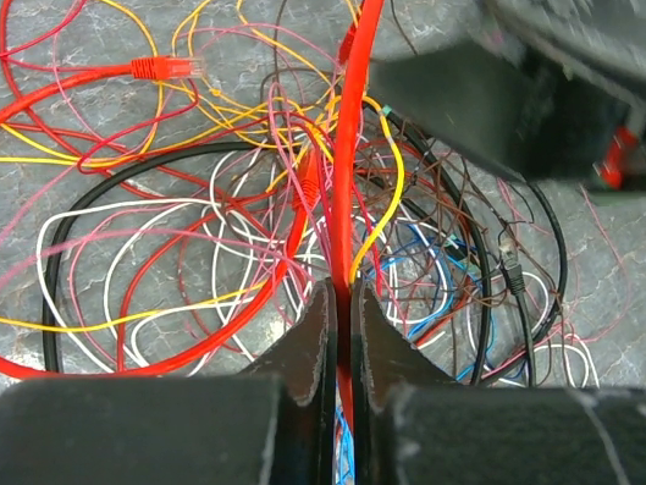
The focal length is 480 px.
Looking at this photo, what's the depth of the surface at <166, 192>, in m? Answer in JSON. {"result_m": 0.303}
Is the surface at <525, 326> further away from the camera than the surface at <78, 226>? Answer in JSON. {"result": true}
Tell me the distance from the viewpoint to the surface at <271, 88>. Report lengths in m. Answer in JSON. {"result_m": 0.336}
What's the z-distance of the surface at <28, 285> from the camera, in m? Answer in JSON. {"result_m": 0.270}
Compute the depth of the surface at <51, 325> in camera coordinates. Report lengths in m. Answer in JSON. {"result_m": 0.268}
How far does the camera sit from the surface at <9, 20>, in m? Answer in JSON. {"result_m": 0.288}
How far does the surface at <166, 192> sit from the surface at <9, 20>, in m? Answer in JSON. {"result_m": 0.133}
